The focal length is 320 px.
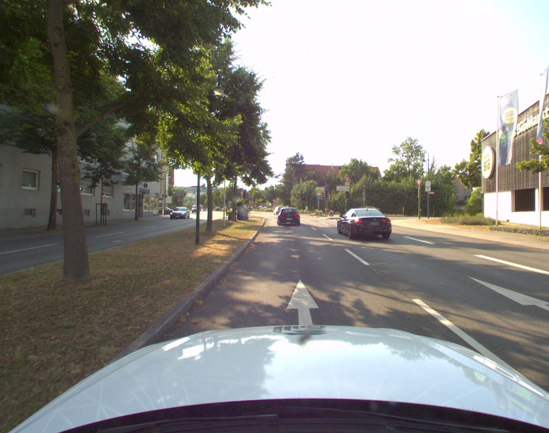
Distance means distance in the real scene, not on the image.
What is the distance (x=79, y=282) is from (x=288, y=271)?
413 centimetres

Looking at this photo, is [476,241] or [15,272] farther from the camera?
[476,241]

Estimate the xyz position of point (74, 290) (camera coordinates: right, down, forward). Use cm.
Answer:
(-329, 121, 564)

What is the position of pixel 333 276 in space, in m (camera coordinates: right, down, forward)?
(1.30, 1.27, 6.88)

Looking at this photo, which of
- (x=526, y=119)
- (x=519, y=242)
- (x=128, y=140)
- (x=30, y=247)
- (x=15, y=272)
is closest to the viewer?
(x=15, y=272)

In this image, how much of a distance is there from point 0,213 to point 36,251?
10854 mm

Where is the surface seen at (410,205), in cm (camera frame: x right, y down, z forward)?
(2309, -180, 5264)

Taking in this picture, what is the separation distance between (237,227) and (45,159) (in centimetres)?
1438

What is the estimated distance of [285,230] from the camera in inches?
805

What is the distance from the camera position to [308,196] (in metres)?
66.9

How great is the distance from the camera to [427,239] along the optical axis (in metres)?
13.7

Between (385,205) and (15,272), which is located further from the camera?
(385,205)

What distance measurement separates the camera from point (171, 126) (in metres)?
9.55

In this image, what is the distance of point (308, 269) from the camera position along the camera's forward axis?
773cm

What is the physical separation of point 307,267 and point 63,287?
16.3 ft

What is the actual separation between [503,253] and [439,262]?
10.1 feet

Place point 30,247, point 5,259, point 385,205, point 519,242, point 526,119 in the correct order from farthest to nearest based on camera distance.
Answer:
point 385,205, point 526,119, point 30,247, point 519,242, point 5,259

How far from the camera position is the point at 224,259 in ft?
29.0

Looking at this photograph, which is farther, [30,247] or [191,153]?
[30,247]

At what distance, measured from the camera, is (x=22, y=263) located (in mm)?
9487

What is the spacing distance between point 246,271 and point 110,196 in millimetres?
30522

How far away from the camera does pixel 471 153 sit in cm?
3514

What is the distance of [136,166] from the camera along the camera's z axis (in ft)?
112
